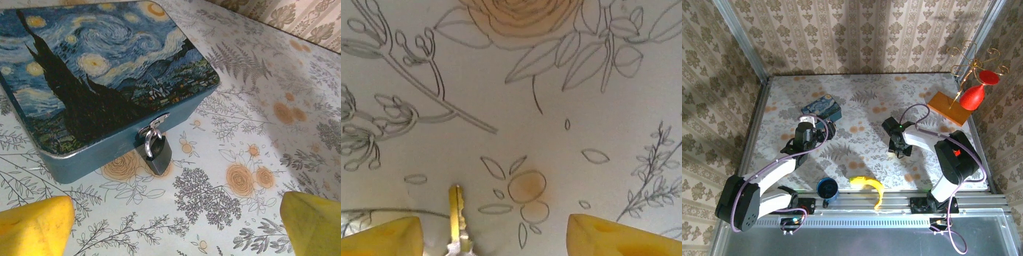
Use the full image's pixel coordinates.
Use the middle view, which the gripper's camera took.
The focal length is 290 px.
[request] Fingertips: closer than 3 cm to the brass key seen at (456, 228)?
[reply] yes
